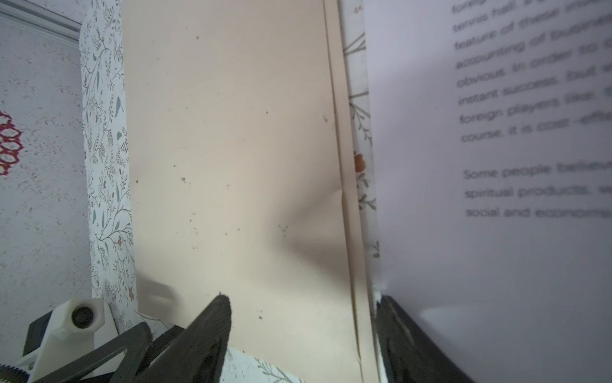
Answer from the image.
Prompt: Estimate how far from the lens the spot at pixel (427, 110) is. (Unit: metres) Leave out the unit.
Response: 0.085

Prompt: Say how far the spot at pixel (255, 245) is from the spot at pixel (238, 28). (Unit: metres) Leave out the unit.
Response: 0.128

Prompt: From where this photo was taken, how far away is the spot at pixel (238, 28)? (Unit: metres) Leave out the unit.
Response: 0.134

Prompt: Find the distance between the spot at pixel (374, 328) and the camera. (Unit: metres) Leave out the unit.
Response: 0.100

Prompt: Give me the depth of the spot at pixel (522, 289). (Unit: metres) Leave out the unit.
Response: 0.071

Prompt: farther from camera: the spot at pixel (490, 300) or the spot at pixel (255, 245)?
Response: spot at pixel (255, 245)

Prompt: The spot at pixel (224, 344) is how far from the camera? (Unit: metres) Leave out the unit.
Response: 0.089

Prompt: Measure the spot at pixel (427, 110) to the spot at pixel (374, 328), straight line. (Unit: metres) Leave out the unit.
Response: 0.093

